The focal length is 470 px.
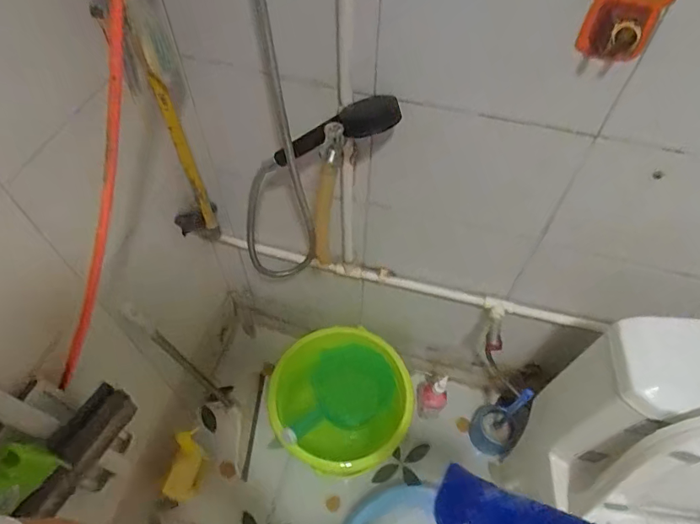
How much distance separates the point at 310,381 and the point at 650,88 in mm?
887

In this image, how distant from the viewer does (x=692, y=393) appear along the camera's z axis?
67.6cm

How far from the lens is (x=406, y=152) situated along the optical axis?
30.42 inches

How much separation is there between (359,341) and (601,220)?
0.619 m

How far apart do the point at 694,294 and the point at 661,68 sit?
19.05 inches

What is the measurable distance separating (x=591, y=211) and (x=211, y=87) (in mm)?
697

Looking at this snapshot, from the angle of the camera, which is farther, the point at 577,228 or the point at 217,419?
the point at 217,419

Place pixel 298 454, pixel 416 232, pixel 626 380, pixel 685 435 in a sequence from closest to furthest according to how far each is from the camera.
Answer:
pixel 685 435 → pixel 626 380 → pixel 416 232 → pixel 298 454

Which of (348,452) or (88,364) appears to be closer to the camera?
(88,364)

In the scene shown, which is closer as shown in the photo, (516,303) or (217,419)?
(516,303)

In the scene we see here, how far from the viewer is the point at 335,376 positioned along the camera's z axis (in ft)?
3.782

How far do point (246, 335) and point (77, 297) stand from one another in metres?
0.752

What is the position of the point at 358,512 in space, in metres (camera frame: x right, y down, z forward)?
(0.021, 0.644, 1.214)

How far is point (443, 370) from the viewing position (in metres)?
1.365

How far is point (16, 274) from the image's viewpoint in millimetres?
689

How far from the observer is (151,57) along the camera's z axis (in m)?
0.691

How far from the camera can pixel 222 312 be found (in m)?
1.383

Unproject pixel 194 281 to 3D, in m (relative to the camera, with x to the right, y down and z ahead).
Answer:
(-0.423, 0.054, 1.285)

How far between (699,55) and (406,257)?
0.593 metres

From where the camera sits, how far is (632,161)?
67.0 cm

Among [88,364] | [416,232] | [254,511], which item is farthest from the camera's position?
[254,511]

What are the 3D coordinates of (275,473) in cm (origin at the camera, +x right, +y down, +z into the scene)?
(-20.6, 58.4, 130.3)

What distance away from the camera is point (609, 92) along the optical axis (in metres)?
0.602
